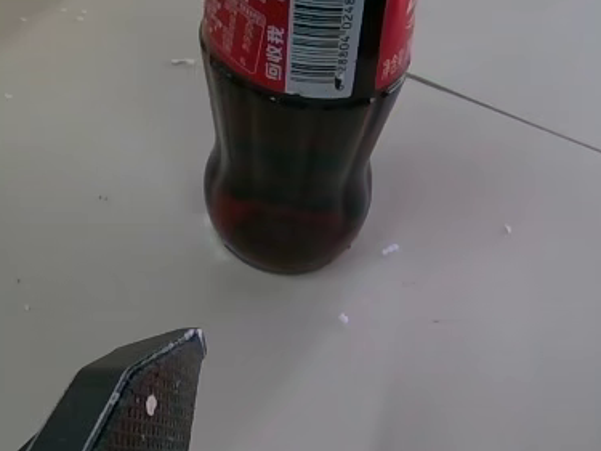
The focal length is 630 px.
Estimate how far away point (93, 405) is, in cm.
7.0
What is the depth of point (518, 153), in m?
0.291
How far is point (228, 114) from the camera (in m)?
0.174
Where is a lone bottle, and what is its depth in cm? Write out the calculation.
Location: (298, 108)
Edges: (207, 84), (391, 107)
Span in pixels = sqrt((391 - 207)^2 + (107 - 84)^2) = 185 px
Real span ≈ 5.0 cm
Distance from the camera = focal length * real span / span in pixels = 630 * 5.0 / 185 = 17.0 cm
